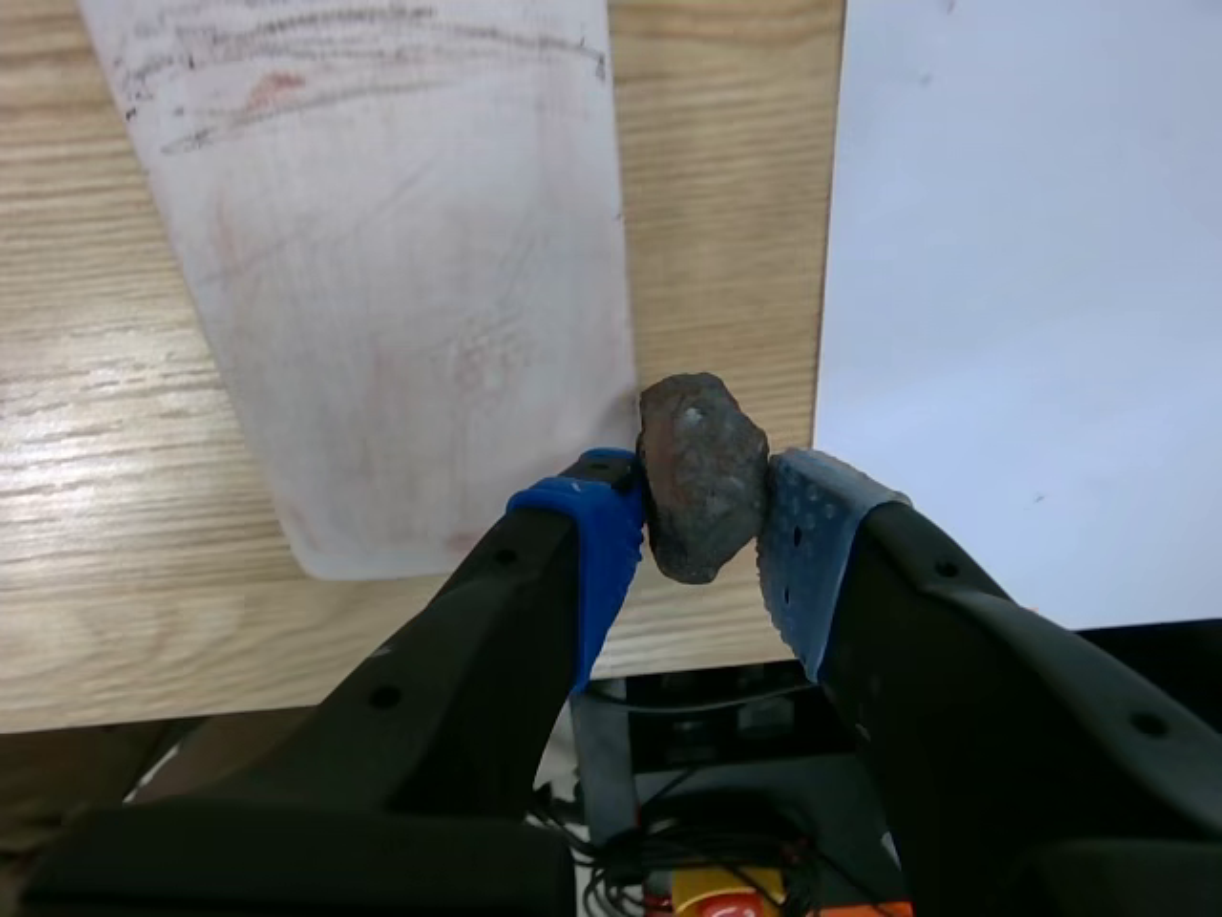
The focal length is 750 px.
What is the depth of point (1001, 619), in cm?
9.0
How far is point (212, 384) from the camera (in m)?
0.126
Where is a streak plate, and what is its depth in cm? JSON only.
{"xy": [403, 268], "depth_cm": 10.8}
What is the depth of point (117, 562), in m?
0.144
